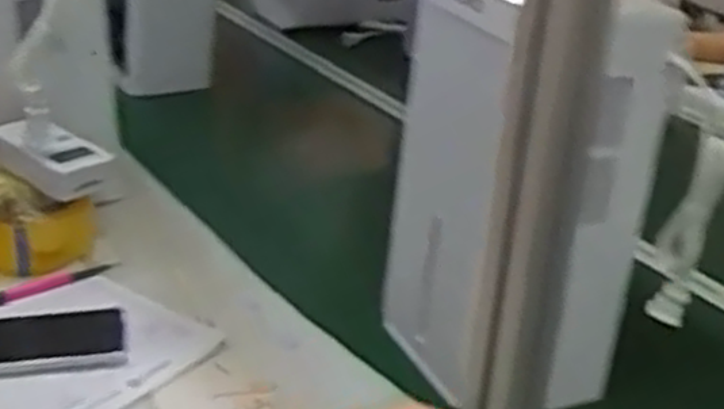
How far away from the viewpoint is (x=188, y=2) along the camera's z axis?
156.3 centimetres

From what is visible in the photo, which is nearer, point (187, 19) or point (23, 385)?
point (23, 385)

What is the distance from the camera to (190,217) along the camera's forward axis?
1104 millimetres

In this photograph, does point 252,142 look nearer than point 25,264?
No

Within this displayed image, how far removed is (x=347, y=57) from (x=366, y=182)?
0.331 m

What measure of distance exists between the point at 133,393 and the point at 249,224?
72.2 cm

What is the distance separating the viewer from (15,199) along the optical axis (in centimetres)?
95.4

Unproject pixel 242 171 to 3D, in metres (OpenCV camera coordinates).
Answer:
(-0.187, -0.053, 1.556)

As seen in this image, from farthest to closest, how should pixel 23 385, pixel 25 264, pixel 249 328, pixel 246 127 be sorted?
pixel 246 127 > pixel 25 264 > pixel 249 328 > pixel 23 385

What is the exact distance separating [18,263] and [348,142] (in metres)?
0.676

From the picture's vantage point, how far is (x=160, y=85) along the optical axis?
1647mm

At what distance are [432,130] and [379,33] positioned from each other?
1.070 meters

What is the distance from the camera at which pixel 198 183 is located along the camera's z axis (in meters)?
1.543

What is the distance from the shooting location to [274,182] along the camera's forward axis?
1554 mm

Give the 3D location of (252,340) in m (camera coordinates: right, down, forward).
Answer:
(-0.096, 0.119, 0.879)

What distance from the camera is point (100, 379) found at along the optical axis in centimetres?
82.6

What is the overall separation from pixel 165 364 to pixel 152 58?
0.881 metres

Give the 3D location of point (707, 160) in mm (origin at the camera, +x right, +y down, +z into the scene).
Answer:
(260, -33, 726)

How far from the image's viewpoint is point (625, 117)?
753 mm

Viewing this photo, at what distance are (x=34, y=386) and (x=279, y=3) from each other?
115.7cm

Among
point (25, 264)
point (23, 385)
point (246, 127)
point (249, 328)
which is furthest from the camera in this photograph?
point (246, 127)

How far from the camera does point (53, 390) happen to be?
0.810 metres

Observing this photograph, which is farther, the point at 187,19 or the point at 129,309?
the point at 187,19
